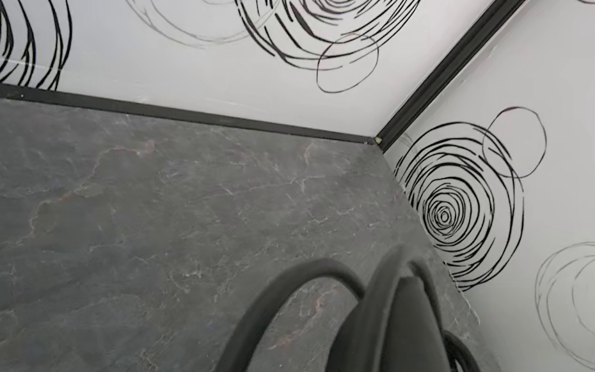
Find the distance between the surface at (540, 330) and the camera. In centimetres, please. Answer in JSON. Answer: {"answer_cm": 69.9}
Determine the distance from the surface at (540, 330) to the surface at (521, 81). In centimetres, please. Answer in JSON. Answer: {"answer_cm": 41.9}
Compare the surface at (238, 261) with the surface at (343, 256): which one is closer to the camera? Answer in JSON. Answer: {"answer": "surface at (238, 261)"}
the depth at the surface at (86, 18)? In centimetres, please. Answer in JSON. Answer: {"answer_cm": 54.2}
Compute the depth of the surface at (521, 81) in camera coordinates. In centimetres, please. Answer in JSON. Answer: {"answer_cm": 75.2}
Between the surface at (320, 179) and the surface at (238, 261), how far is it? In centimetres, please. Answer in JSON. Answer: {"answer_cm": 24.4}
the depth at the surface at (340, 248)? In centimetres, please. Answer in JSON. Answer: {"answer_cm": 65.1}
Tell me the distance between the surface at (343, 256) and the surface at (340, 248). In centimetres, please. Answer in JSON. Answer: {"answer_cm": 1.3}
